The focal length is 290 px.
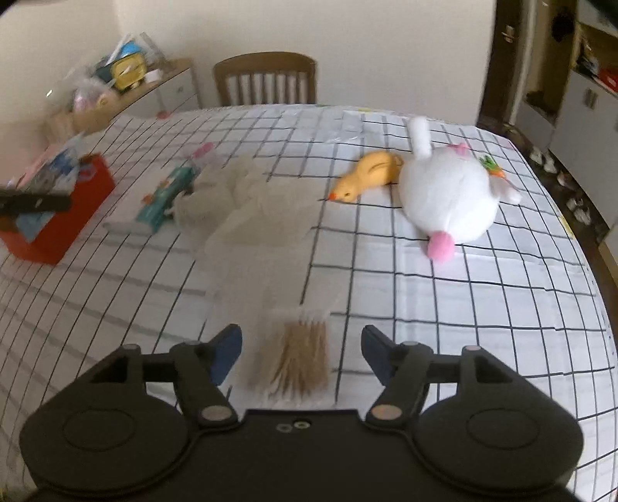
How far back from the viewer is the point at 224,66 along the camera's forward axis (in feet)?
3.074

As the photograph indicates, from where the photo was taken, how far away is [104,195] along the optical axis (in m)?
0.369

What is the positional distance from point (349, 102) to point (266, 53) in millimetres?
418

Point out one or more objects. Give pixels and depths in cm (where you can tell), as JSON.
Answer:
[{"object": "cream lace cloth", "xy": [251, 208]}, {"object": "teal packet", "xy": [166, 196], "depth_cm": 31.6}, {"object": "black-grid white cloth", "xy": [464, 309], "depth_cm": 22.1}, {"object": "yellow duck toy", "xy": [367, 175], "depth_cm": 31.8}, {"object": "white plush rabbit", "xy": [448, 200], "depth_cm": 22.9}]

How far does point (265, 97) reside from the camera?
105.2 cm

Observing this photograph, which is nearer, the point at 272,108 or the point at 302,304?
the point at 302,304

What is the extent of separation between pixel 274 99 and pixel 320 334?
1.114 metres

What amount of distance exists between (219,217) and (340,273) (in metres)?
0.129

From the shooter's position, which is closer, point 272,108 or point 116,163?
point 116,163

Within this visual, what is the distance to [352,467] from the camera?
0.042 meters

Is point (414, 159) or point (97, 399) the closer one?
point (97, 399)

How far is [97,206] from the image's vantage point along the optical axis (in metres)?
0.355

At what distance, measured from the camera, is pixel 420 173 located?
0.243 metres

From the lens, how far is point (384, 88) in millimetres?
1018

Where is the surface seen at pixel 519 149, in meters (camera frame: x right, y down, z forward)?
(1.924, -1.017, 1.884)

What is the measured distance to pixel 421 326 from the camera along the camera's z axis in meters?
0.215

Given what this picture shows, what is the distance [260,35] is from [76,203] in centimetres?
103.3

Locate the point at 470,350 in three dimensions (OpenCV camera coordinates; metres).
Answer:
(0.056, 0.029, 0.082)
